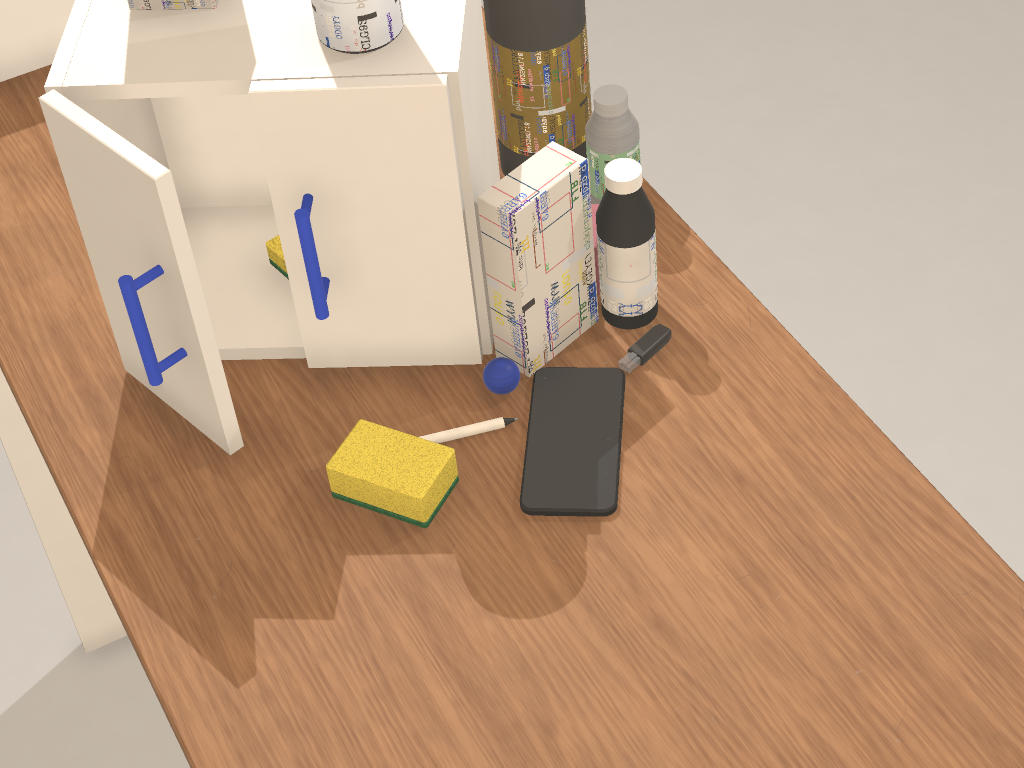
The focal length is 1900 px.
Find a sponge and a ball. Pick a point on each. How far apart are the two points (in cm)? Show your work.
Sponge: at (393, 473), depth ≈ 146.0 cm
Ball: at (501, 375), depth ≈ 154.1 cm
Gap across the image ≈ 11.2 cm
Depth gap = 154.1 - 146.0 = 8.1 cm
Distance = √(gap across the image² + depth gap²) = √(11.2² + 8.1²) = 13.8 cm
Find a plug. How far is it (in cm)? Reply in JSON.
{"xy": [645, 347], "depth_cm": 157.1}
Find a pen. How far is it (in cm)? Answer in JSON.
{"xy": [469, 430], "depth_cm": 152.7}
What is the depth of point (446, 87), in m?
1.382
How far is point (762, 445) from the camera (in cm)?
150.1
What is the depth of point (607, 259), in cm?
155.7
